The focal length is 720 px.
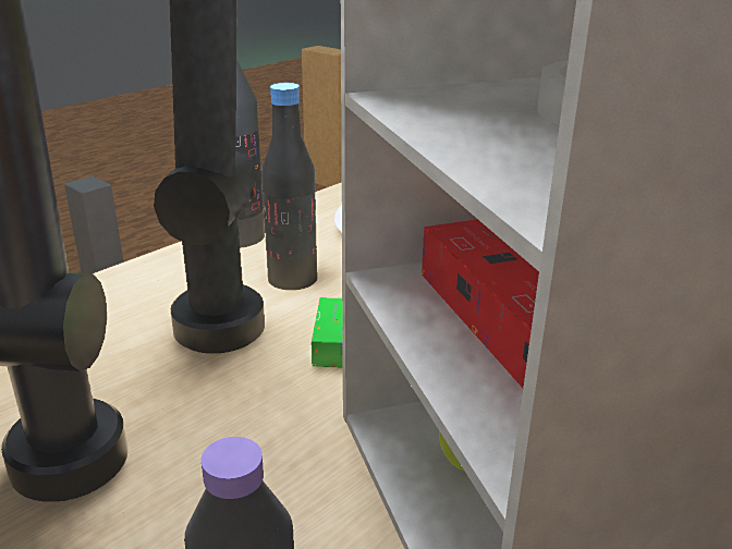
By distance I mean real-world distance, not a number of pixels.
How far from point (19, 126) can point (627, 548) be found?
42.3cm

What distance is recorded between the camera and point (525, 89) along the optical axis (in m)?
0.507

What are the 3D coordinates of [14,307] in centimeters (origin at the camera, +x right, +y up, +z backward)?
(-24.1, -2.3, -48.3)

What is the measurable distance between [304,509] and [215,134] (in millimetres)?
329

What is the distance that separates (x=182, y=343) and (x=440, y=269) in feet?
1.064

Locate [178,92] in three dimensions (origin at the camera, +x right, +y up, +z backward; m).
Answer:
(-0.165, 0.160, -0.626)

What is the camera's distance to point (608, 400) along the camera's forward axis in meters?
0.316

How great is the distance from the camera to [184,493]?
55.5 centimetres

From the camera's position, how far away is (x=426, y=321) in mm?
502

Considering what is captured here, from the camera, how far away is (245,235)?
3.086 feet

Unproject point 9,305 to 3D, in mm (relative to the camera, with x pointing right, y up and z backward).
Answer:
(-245, -21, -483)

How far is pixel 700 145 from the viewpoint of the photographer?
0.883ft

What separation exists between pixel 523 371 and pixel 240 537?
0.616 feet

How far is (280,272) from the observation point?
0.837 metres

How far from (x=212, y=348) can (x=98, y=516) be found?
0.725 ft

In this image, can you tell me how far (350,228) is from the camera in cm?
55.0

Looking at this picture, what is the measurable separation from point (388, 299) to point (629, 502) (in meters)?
0.227

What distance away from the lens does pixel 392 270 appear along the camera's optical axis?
1.869 ft
